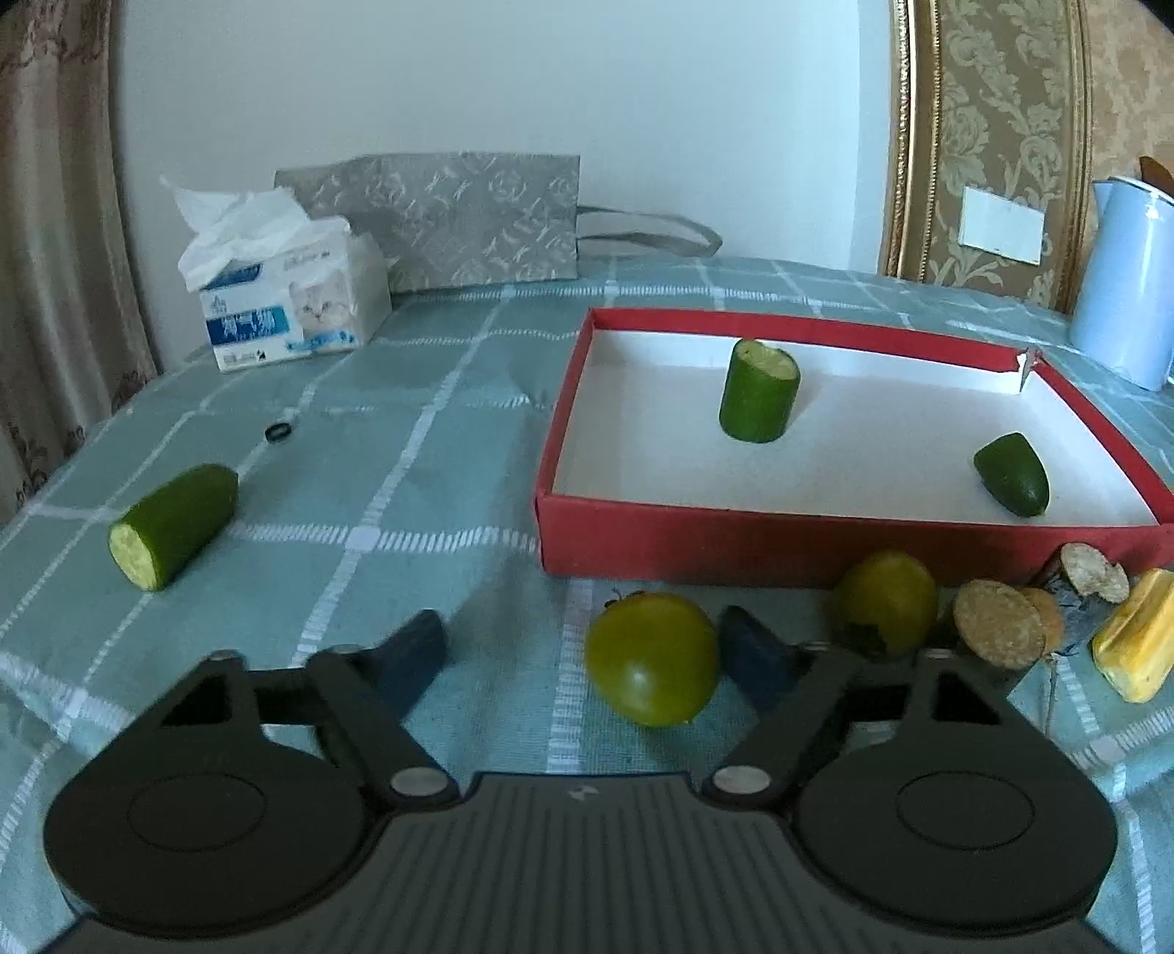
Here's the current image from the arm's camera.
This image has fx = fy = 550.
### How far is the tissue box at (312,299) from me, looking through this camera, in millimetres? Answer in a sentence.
The distance from the camera to the tissue box at (312,299) is 338 mm.

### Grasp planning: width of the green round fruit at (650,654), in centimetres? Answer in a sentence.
The real-world width of the green round fruit at (650,654) is close to 3.4 cm.

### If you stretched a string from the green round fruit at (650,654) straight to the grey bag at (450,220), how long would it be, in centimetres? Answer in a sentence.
Going straight from the green round fruit at (650,654) to the grey bag at (450,220) covers 43.8 cm.

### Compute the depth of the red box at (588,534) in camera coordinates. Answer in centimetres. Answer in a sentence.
The red box at (588,534) lies at roughly 17.1 cm from the camera.

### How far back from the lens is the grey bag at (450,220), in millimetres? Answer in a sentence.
The grey bag at (450,220) has a depth from the camera of 437 mm.

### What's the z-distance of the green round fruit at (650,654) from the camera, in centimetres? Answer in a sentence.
The green round fruit at (650,654) appears at a camera distance of 12.7 cm.

